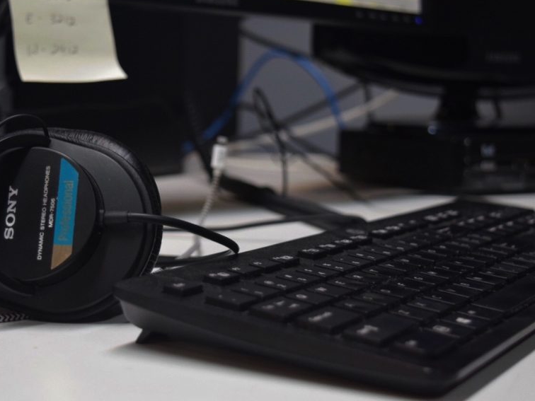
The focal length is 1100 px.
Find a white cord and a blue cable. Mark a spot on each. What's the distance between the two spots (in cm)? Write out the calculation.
White cord: at (211, 192), depth ~ 68.7 cm
Blue cable: at (250, 79), depth ~ 115.5 cm
Gap in the image plane ~ 13.2 cm
Depth gap = 115.5 - 68.7 = 46.8 cm
Distance = sqrt(gap in the image plane**2 + depth gap**2) = sqrt(13.2**2 + 46.8**2) = 48.6 cm
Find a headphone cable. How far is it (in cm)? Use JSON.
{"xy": [170, 223], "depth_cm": 47.8}
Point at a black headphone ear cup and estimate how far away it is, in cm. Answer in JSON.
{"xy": [94, 251], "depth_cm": 48.0}
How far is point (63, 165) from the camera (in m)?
0.488
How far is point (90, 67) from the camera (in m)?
0.647
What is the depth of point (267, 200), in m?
0.745
